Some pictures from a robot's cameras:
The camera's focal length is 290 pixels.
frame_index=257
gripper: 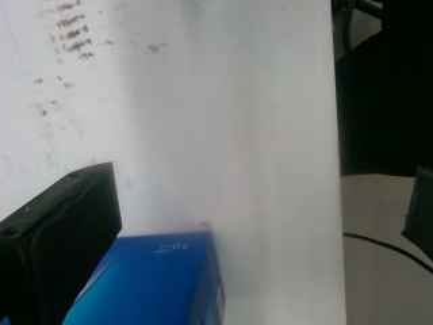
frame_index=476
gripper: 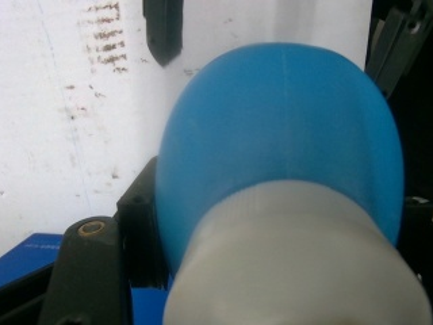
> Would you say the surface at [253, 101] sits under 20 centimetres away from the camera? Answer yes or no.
Yes
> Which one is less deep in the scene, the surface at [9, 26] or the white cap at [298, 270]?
The white cap at [298, 270] is nearer.
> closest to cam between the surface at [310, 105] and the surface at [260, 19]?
The closer one is the surface at [310, 105].
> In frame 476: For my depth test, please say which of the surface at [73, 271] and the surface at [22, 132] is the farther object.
Probably the surface at [22, 132].
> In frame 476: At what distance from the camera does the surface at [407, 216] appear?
Estimated at 9.0 centimetres.
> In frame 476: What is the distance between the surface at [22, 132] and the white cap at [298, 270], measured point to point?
Straight line: 36.9 centimetres.
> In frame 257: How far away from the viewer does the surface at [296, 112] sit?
27.9 centimetres from the camera.
